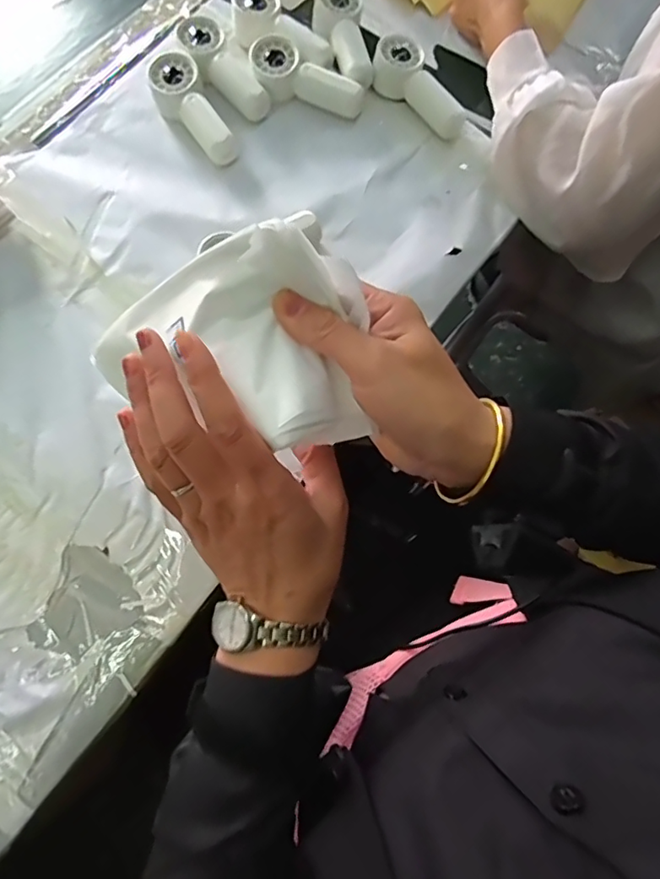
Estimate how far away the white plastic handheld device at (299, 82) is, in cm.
50.9
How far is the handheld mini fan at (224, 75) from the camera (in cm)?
50.9
